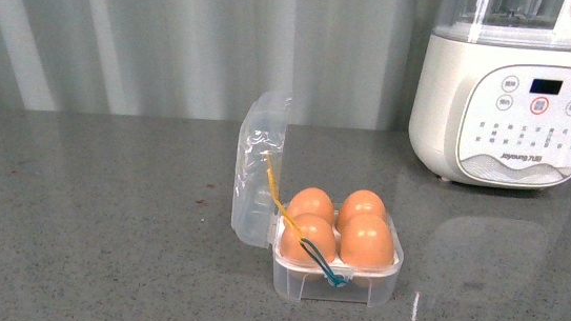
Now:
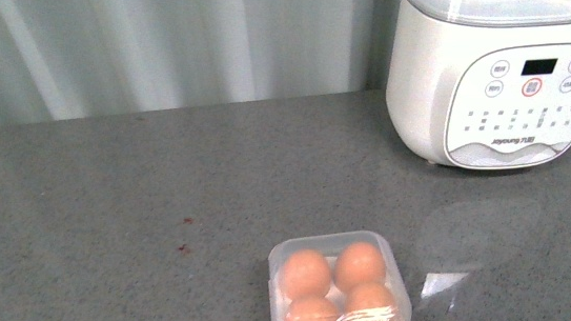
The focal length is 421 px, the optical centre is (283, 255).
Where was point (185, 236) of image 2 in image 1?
[205, 195]
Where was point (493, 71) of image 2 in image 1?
[504, 85]
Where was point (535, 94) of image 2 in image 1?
[542, 112]
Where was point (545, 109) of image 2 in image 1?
[551, 130]
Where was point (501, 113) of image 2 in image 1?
[510, 127]
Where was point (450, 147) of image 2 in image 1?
[461, 156]
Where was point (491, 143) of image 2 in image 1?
[500, 157]
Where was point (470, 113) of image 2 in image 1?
[482, 123]
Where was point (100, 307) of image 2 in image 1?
[113, 229]
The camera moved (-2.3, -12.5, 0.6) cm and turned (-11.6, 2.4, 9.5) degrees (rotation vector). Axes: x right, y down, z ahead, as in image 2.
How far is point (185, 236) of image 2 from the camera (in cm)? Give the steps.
Match in image 1: (205, 195)
Lens distortion: small
Corrected for the turn = (205, 195) rotated by (11.6, -2.4, -9.5) degrees = (166, 120)
Disparity in y = 120 - 236 = -116 px
Pixels from centre = 120 - 255 = -135 px
Depth = (focal length * move down - pixels from centre * move ahead) / disparity = (421 * (-12.5) - (-135) * 0.6) / (-116) = (-5262.5 - (-81)) / (-116) = -5181.5 / (-116) = 44.7 cm
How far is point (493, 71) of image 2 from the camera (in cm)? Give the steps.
Match in image 1: (504, 85)
Lens distortion: small
Corrected for the turn = (504, 85) rotated by (11.6, -2.4, -9.5) degrees = (466, -57)
Disparity in y = -57 - 71 = -128 px
Pixels from centre = -57 - 255 = -312 px
Depth = (focal length * move down - pixels from centre * move ahead) / disparity = (421 * (-12.5) - (-312) * 0.6) / (-128) = (-5262.5 - (-187.2)) / (-128) = -5075.3 / (-128) = 39.7 cm
